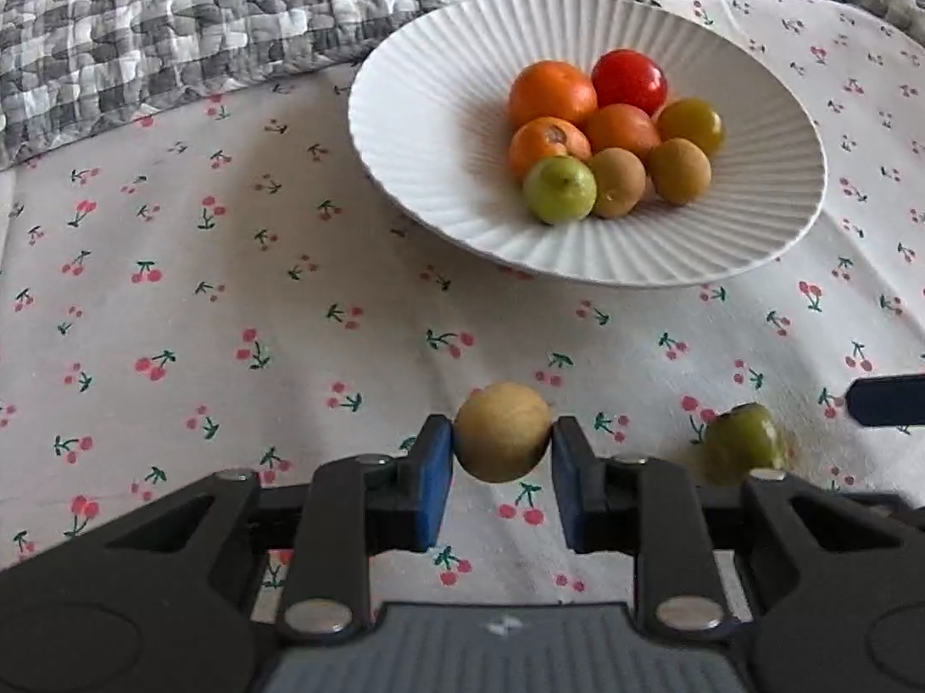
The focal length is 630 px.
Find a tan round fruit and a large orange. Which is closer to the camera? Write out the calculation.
Tan round fruit: at (504, 422), depth ≈ 14.6 cm
Large orange: at (551, 89), depth ≈ 27.9 cm
Depths: 14.6 < 27.9
Closer: tan round fruit
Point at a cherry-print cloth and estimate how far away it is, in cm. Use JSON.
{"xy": [160, 303], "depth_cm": 23.6}
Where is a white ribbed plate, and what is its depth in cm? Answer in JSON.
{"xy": [428, 97], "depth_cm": 29.2}
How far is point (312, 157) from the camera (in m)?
0.294
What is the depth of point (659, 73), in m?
0.294
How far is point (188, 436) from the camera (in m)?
0.203
